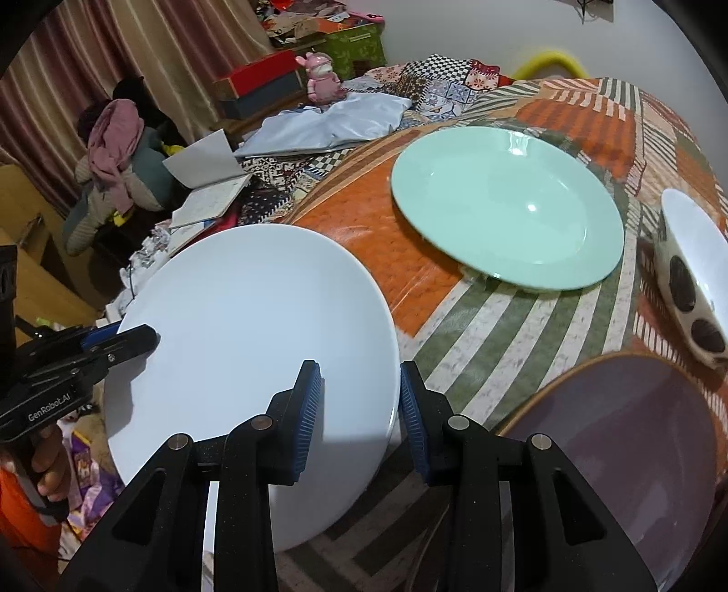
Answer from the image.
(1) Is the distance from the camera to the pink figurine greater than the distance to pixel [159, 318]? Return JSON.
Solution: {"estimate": true}
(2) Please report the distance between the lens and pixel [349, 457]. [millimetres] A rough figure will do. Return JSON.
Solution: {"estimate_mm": 99}
